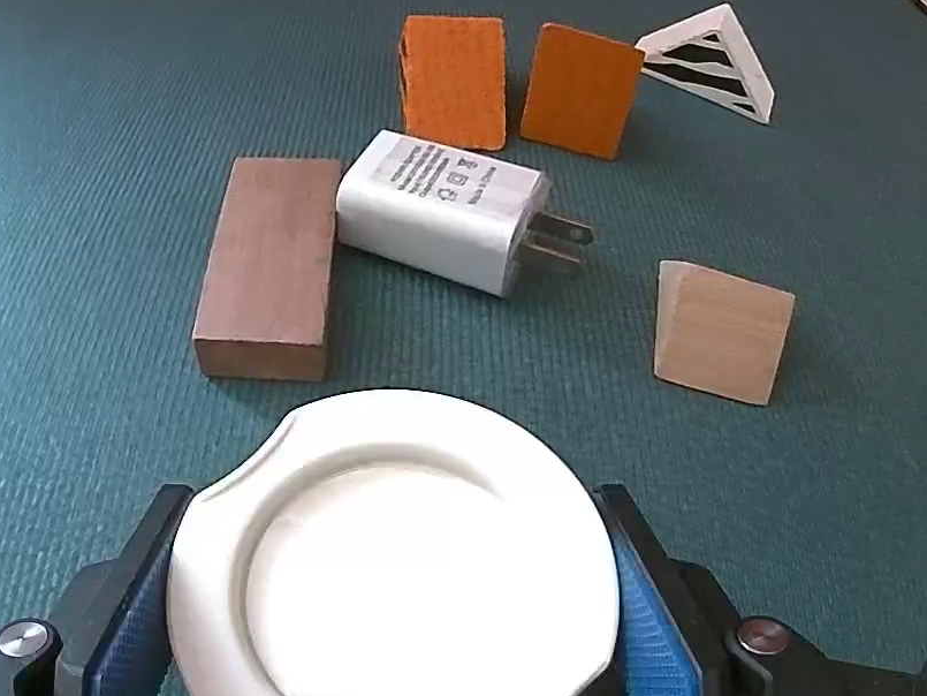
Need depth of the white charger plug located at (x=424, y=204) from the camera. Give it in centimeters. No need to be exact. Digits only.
15
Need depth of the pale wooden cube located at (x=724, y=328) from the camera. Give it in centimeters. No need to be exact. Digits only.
15
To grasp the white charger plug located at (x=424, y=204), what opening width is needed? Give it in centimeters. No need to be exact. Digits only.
3
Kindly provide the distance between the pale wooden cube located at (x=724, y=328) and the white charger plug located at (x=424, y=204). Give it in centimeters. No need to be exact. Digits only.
7
